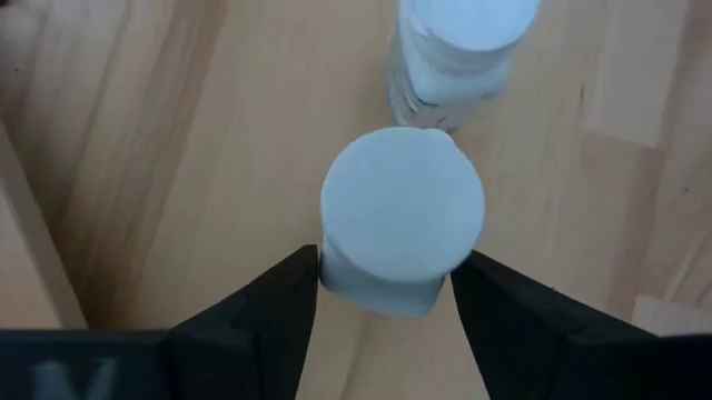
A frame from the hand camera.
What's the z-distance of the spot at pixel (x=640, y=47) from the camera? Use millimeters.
197 millimeters

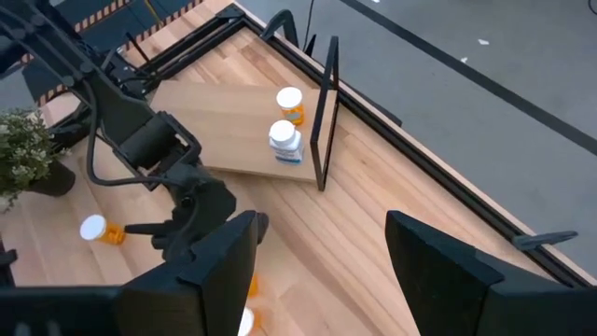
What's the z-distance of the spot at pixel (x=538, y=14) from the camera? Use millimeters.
1749 millimeters

